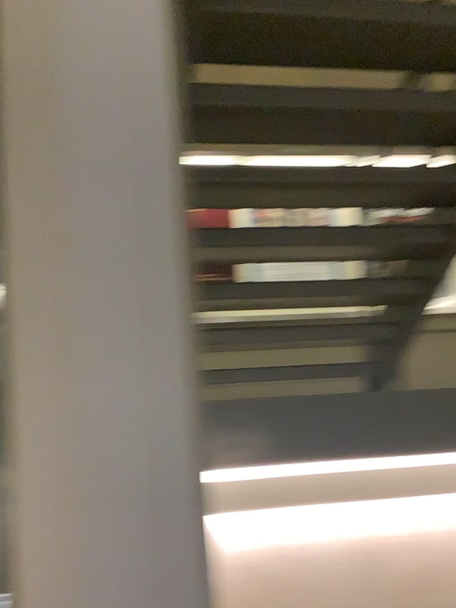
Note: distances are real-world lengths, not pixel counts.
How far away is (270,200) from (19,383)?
1.86m

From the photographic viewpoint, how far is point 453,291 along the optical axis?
3.64m

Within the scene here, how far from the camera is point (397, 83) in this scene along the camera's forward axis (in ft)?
8.97

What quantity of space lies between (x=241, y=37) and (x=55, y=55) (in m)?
1.10

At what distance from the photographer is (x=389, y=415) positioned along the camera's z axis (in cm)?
404

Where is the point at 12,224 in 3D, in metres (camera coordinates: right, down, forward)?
(-0.40, -0.15, 1.38)

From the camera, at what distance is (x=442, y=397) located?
4.25 metres

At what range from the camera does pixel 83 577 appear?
1.37 metres

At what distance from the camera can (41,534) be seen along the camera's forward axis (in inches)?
53.9

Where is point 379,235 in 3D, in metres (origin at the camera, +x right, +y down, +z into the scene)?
(0.64, -0.29, 3.24)

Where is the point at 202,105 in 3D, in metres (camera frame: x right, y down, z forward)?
(-0.09, -0.69, 2.63)

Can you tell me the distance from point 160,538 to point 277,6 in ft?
5.77

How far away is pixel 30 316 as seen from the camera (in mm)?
1406

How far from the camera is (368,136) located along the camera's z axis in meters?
2.95

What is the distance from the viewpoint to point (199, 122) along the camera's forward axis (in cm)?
270

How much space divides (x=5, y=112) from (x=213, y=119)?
1.38 metres
